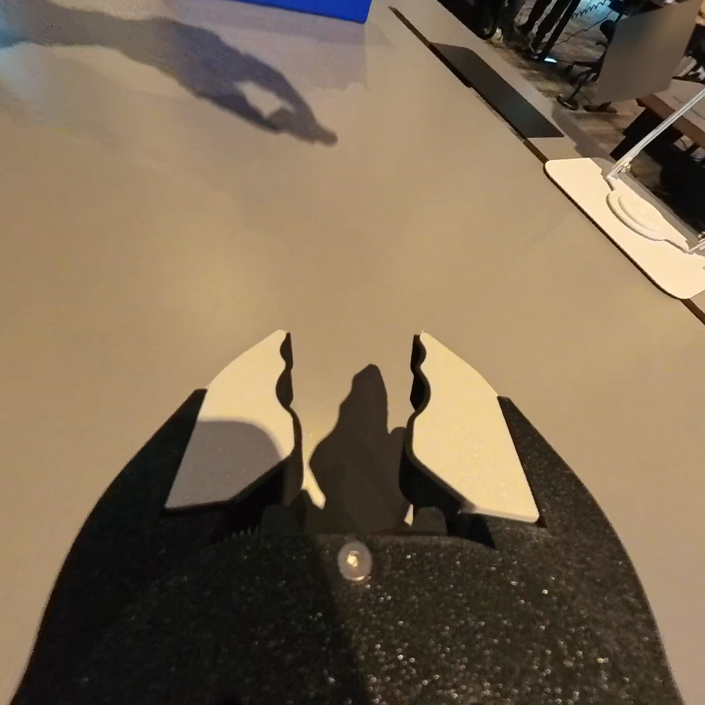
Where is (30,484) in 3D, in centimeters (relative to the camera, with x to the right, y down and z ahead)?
(-13.3, 5.4, 12.2)

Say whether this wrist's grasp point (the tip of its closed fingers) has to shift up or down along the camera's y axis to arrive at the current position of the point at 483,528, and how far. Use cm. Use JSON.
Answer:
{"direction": "down", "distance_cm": 4.6}

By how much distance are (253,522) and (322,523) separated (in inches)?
3.40

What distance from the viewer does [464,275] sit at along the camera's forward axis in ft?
0.82

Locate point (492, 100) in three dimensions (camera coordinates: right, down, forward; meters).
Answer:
(0.208, -0.376, 0.440)

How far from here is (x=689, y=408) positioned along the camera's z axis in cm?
24.1

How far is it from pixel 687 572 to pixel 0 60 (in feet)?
1.94

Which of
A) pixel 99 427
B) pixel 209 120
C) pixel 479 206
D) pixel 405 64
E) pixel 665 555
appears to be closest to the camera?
pixel 99 427

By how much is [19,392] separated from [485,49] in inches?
32.05

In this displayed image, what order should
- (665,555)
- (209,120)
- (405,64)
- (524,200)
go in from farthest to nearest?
(405,64) → (524,200) → (209,120) → (665,555)

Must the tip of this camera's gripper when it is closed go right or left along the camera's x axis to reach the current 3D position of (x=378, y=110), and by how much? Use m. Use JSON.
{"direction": "right", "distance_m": 0.030}

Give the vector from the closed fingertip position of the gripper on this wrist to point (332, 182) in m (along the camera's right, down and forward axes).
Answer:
(-0.017, -0.139, 0.118)

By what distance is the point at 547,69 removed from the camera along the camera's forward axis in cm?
348.0

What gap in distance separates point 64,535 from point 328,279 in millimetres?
184

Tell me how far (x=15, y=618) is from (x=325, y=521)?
0.11 metres

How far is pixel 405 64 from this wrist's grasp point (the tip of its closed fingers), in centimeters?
49.3

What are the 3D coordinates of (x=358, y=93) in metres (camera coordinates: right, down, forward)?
(0.007, -0.305, 0.348)

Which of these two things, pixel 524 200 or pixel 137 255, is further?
pixel 524 200

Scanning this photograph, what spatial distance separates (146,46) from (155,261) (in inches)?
10.69

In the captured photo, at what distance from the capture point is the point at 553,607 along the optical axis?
0.04 meters

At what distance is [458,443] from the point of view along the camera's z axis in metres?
0.07

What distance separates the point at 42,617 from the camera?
0.10 metres

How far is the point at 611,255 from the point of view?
322 mm

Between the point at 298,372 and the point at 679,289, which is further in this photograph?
the point at 679,289

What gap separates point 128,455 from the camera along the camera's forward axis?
135mm

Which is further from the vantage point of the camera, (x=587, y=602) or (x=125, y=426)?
(x=125, y=426)

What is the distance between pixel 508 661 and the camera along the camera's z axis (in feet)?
0.13
